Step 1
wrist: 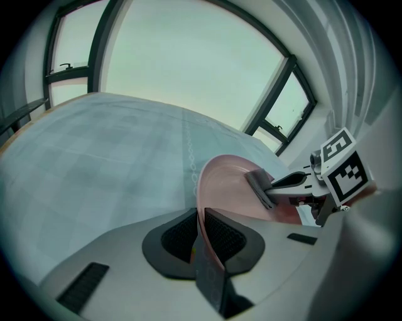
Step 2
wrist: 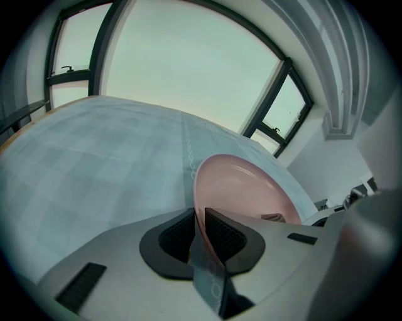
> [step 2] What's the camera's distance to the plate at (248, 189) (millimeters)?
About 185 millimetres.
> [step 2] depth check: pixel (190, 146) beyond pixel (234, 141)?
No.
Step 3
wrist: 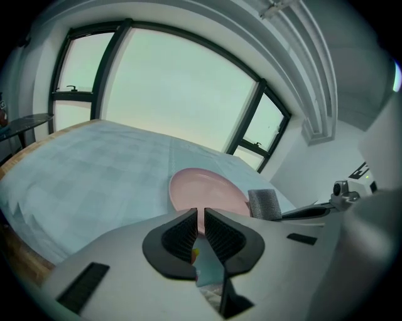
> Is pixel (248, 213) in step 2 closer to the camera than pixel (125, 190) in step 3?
Yes.
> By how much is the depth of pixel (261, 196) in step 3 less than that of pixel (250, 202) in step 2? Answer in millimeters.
35 millimetres.
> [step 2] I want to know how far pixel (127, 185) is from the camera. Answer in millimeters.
About 106 millimetres.
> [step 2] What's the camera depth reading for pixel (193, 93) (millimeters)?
About 702 millimetres.
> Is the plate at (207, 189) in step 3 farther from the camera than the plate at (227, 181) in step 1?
Yes.
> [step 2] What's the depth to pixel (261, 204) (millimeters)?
About 165 millimetres.
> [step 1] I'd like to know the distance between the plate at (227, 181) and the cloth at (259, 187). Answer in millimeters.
About 78 millimetres.
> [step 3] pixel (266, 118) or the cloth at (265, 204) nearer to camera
The cloth at (265, 204).
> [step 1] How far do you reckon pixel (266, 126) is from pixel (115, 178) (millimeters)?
About 1280 millimetres.
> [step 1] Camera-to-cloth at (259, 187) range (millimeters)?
About 182 millimetres.
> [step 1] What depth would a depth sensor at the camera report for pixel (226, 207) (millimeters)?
About 139 millimetres.
